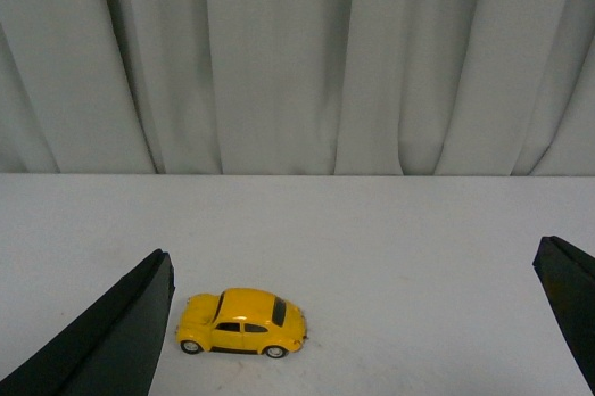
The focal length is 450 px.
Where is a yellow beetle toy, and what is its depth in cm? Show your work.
Position in the image: (242, 322)
Endpoints: (180, 318), (306, 325)
Apparent span = √((306 − 180)² + (325 − 318)²) = 126 px
Physical span ≈ 10.3 cm
Depth = focal length × physical span ÷ apparent span = 450 × 10.3 ÷ 126 = 36.8 cm
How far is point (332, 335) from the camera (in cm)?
39.0
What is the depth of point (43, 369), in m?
0.07
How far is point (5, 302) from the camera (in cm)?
42.3
